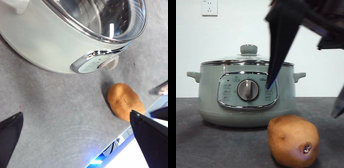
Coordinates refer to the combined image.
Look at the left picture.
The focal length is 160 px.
In this picture, the lid at column 109, row 18 is left of the gripper or right? Reply in plain English.
Answer:
Confirmed: right.
Identify whether the pot at column 50, row 42 is left or right of the gripper in the image. Reply in plain English.
Answer:
Going by the photo, left.
Is the potato at column 125, row 101 on the left or right of the gripper as seen in the photo? Reply in plain English.
Answer:
Hmm, right.
Would a 4 centimetres advance of the TCP along its approach vector fall short of the pot at column 50, row 42?
Answer:
Yes.
What distance along the pointing axis separates the jaws from the lid at column 109, row 18? Reply in plain English.
Answer:
About 24.8 centimetres.
